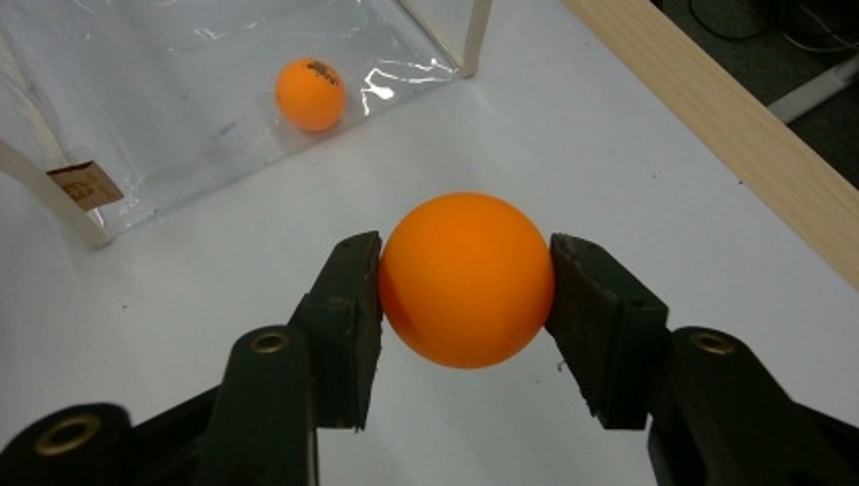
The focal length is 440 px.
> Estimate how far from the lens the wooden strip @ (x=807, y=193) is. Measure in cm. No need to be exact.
32 cm
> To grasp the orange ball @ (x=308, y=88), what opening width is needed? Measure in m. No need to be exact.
0.04 m
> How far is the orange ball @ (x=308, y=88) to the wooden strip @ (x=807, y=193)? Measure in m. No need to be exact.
0.35 m
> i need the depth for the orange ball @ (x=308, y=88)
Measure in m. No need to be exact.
0.24 m
